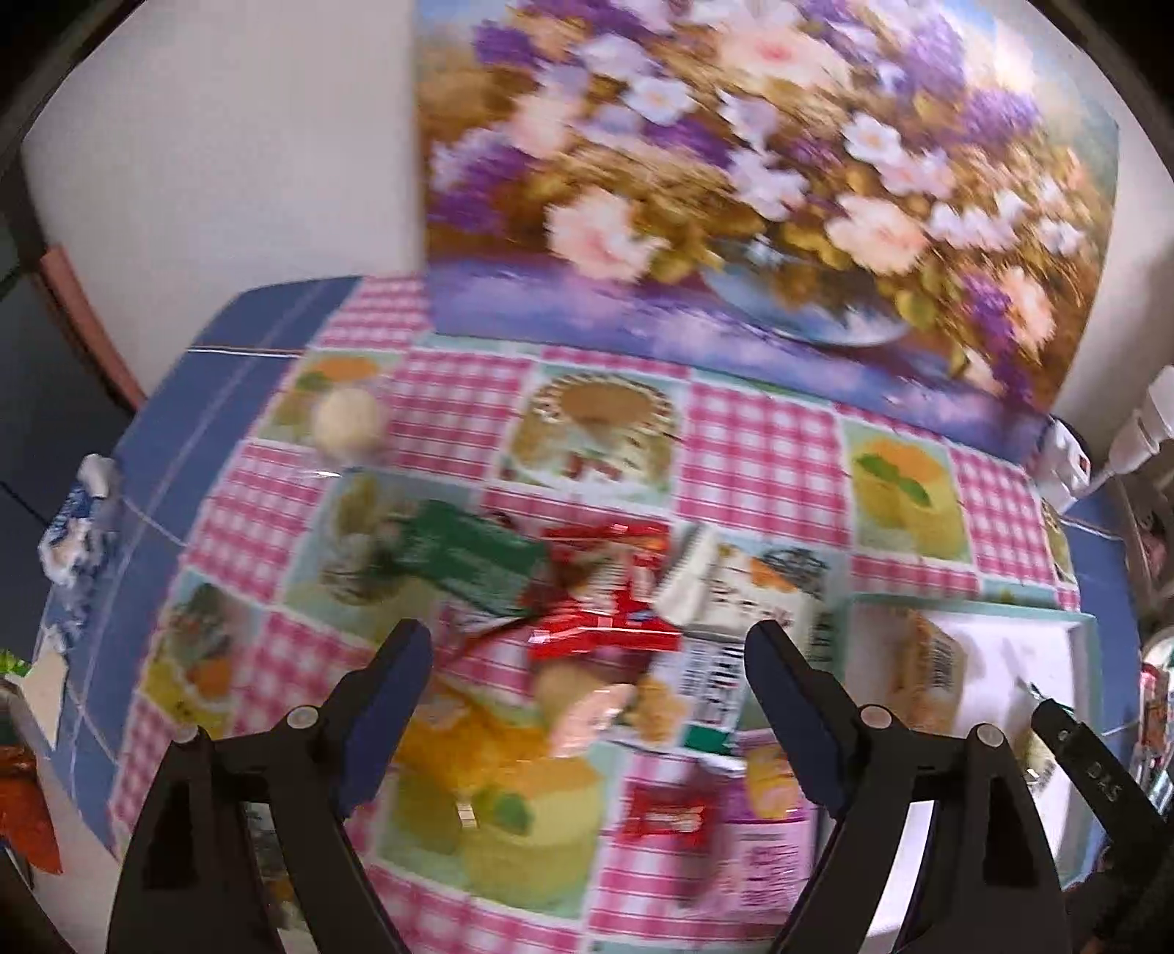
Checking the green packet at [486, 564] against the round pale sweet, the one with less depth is the green packet.
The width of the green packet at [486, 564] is 4.1 centimeters.
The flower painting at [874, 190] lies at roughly 20.7 centimeters from the camera.
